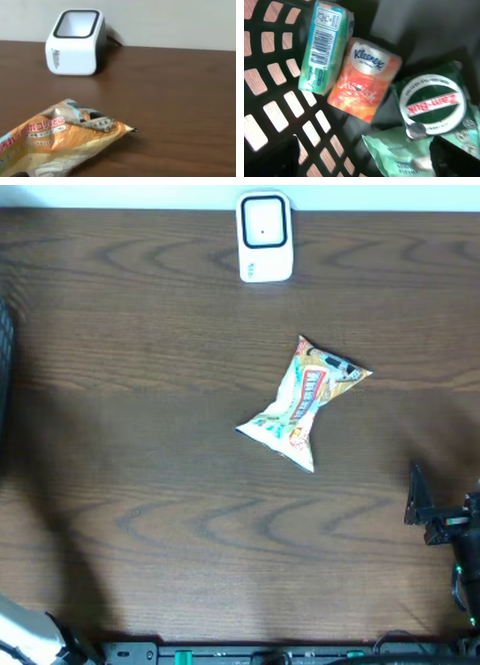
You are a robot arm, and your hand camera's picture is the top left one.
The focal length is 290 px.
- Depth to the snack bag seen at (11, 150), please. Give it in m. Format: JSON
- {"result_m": 0.297}
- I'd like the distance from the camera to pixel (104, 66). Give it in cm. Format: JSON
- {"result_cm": 55.4}
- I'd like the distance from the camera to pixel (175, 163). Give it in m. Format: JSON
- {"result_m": 0.319}
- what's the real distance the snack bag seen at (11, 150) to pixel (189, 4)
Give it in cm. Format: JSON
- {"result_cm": 41.1}
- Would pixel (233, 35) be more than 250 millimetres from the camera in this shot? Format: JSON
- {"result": true}
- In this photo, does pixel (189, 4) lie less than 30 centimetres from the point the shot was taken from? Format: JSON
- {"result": false}
